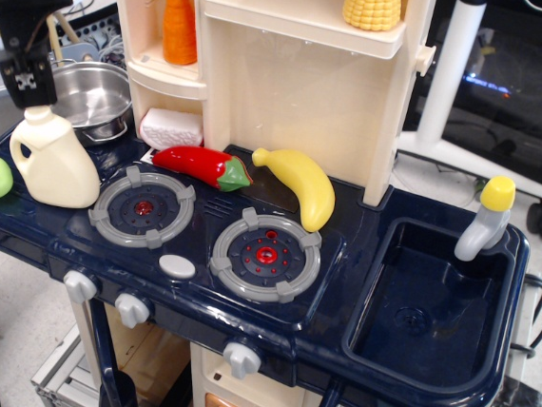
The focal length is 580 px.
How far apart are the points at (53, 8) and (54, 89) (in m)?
0.05
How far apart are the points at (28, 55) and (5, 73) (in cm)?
1.9
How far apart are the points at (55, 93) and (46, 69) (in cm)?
2.5
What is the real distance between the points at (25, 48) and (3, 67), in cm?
2.6
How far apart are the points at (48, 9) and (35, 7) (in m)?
0.008
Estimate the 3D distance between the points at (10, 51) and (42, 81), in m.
0.04
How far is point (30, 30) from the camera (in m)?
0.34
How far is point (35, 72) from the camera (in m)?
0.35
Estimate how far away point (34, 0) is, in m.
0.34
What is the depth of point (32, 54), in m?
0.34
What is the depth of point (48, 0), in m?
0.35
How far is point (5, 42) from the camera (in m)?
0.33
